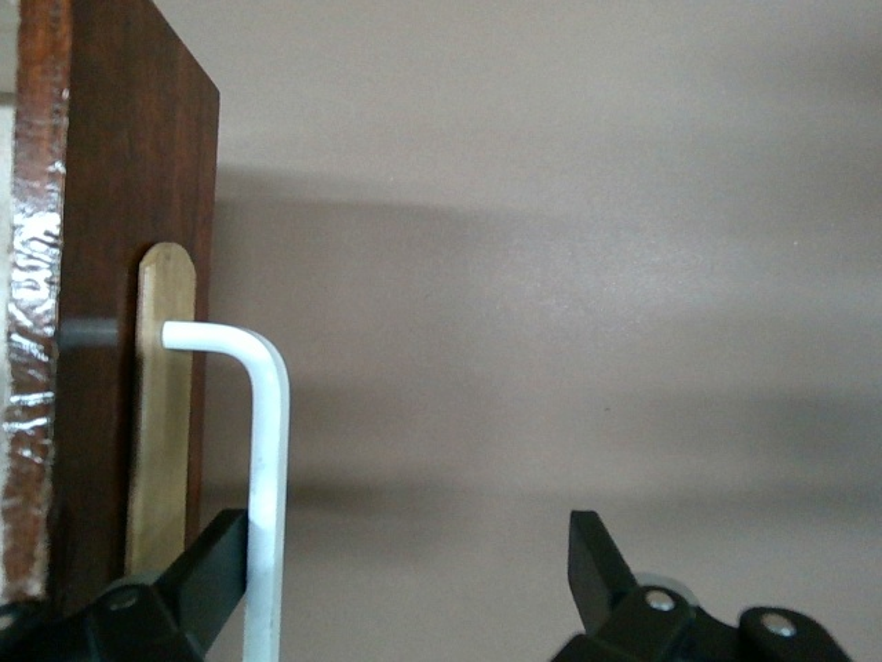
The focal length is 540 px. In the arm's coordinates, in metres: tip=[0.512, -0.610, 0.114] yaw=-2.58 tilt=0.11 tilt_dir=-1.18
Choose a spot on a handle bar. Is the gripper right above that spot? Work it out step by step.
Handle bar: at (269, 455)
Going straight down, the gripper lands at: (422, 457)
Error right in the image ≈ -0.036 m
Error up in the image ≈ 0.031 m
Image right, in the arm's axes = (cos(yaw), sin(yaw)) = (cos(-2.58), sin(-2.58)) = (-0.846, -0.533)
Image up, in the arm's axes = (-sin(yaw), cos(yaw)) = (0.533, -0.846)
Move = error right × image right + error up × image up = -0.036 × (-0.846, -0.533) + 0.031 × (0.533, -0.846) = (0.047, -0.007) m
Target = tip + move = (0.512, -0.610) + (0.047, -0.007) = (0.559, -0.617) m
Length of the move = √(0.047² + (-0.007)²) = 0.048 m
Lined up (within 0.02 m)? 0.048 ≥ 0.02, so no
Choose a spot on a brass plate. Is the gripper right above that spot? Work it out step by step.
Brass plate: at (166, 400)
Going straight down, the gripper lands at: (422, 457)
Error right in the image ≈ -0.068 m
Error up in the image ≈ 0.046 m
Image right, in the arm's axes = (cos(yaw), sin(yaw)) = (cos(-2.58), sin(-2.58)) = (-0.846, -0.533)
Image up, in the arm's axes = (-sin(yaw), cos(yaw)) = (0.533, -0.846)
Move = error right × image right + error up × image up = -0.068 × (-0.846, -0.533) + 0.046 × (0.533, -0.846) = (0.082, -0.003) m
Target = tip + move = (0.512, -0.610) + (0.082, -0.003) = (0.594, -0.613) m
Length of the move = √(0.082² + (-0.003)²) = 0.082 m
Lined up (within 0.02 m)? 0.082 ≥ 0.02, so no
